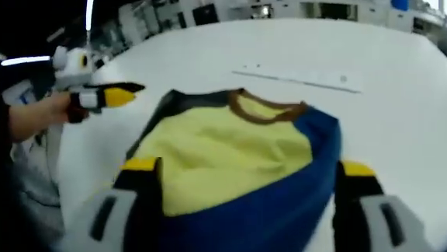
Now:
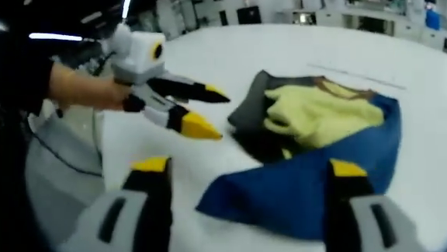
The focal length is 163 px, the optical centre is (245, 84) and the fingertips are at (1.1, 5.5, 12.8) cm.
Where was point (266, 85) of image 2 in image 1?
[169, 109]
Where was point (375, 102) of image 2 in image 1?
[305, 124]
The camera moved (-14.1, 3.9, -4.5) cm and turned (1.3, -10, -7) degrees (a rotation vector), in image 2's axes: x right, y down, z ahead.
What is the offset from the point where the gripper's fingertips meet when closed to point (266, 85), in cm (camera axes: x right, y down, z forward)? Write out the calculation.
In image 1: (169, 109)
Lens distortion: too large to triangulate
Estimated depth ≈ 34.6 cm
Right of the camera = (x − centre x) × depth ÷ focal length = (266 − 245) × 34.6 ÷ 163 = 4.5 cm
Down from the camera = (y − centre y) × depth ÷ focal length = (85 − 84) × 34.6 ÷ 163 = 0.2 cm
Offset = (right, down, depth) − fingertips = (4.5, 0.2, 34.6) − (1.1, 5.5, 12.8) = (3.4, -5.3, 21.8) cm
Is that point where the fingertips would close? no
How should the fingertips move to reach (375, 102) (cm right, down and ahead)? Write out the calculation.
In image 1: (305, 124)
Lens distortion: too large to triangulate
Estimated depth ≈ 23.9 cm
Right of the camera ≈ 25.3 cm
Down from the camera ≈ 3.4 cm
Offset = (right, down, depth) − fingertips = (25.3, 3.4, 23.9) − (1.1, 5.5, 12.8) = (24.2, -2.1, 11.1) cm
Is that point where the fingertips would close? no
